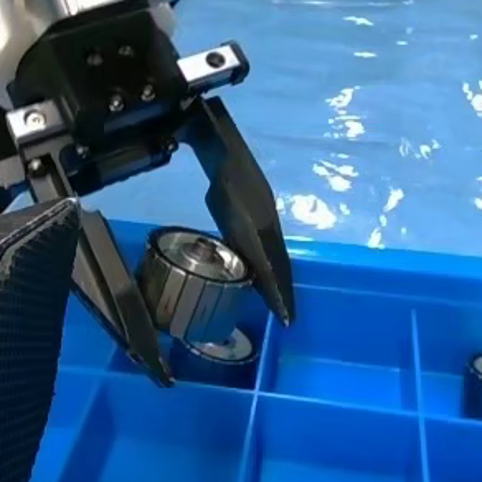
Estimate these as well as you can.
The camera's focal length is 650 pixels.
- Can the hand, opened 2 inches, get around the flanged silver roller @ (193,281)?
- yes
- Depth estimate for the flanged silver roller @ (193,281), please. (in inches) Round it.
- 7 inches
